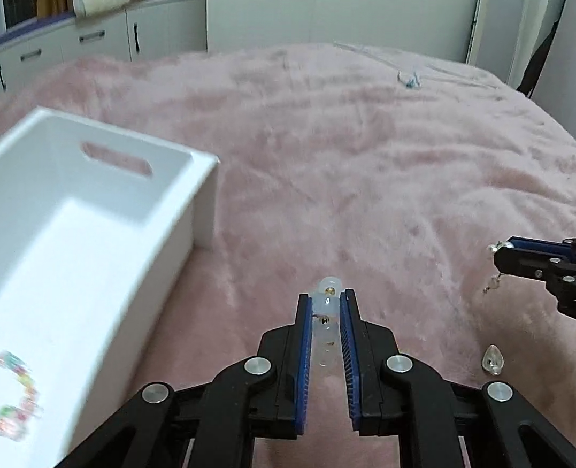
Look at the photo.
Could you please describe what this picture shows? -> A black gripper is holding a small, shiny item above a soft pink surface, with a white box on the left and another black gripper at the right edge.
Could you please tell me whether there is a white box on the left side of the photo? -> Yes, there is a white box on the left.
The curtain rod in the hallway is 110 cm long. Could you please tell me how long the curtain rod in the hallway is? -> The curtain rod in the hallway is 110 cm long.
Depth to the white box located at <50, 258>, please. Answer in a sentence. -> That's 239 millimetres.
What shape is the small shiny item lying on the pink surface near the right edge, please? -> Like a teardrop
